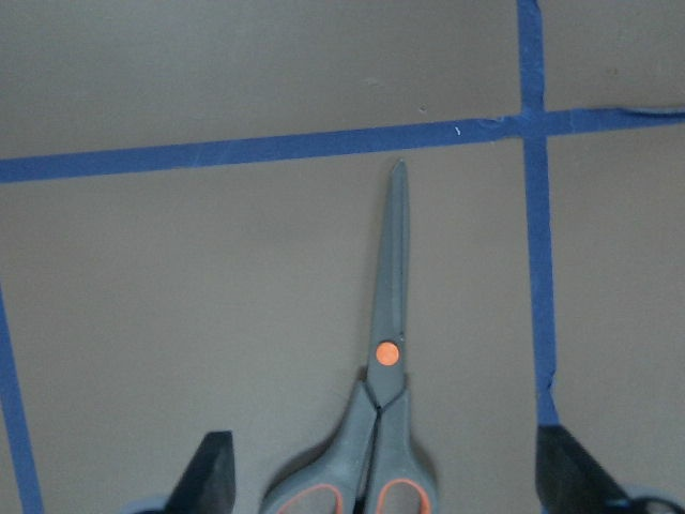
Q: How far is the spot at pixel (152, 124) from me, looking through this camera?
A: 21cm
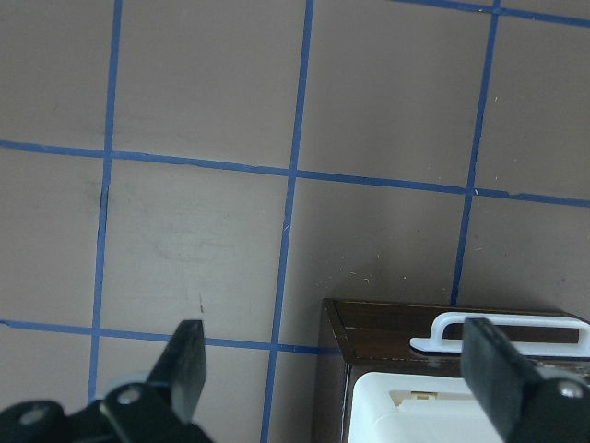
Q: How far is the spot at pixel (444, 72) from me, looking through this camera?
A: 56cm
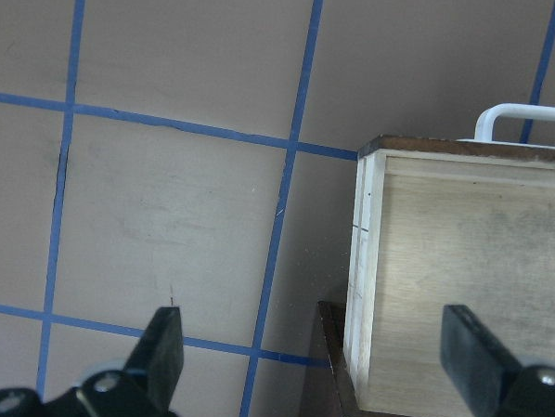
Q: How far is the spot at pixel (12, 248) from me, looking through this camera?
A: 48cm
